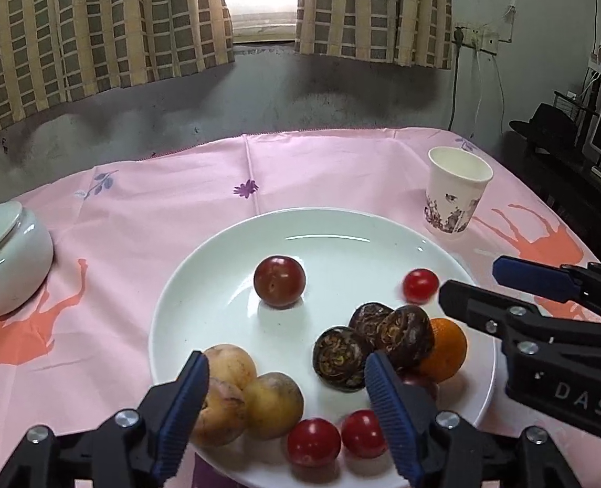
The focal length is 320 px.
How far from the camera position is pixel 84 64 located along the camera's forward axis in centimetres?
55.0

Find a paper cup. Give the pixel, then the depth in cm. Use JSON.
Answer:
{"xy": [457, 192], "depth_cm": 29.1}

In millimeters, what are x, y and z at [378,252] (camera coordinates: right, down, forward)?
(73, 7, 299)

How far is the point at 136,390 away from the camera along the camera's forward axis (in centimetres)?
19.6

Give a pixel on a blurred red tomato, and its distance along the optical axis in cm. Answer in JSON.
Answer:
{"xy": [420, 286], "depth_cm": 25.1}

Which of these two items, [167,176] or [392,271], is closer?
[392,271]

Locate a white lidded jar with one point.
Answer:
(1,261)

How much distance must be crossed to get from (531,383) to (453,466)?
1.83 inches

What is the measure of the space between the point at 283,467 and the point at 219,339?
0.111m

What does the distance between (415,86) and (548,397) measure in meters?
1.071

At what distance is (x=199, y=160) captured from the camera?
17.76 inches

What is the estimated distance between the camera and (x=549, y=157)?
96.4 centimetres

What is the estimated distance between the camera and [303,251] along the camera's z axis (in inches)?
11.82

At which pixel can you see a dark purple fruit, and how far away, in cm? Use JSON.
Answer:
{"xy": [341, 366], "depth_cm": 19.0}

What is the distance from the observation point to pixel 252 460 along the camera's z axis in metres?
0.151

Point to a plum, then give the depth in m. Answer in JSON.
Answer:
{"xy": [280, 280], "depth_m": 0.240}

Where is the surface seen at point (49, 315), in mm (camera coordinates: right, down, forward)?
(-244, 63, 238)

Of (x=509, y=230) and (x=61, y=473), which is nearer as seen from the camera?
(x=61, y=473)

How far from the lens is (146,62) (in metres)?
0.572

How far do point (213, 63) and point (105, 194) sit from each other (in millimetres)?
517

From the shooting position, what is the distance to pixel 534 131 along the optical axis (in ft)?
3.019

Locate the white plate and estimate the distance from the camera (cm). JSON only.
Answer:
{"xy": [339, 250], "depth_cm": 30.2}

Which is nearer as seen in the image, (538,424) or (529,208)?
(538,424)
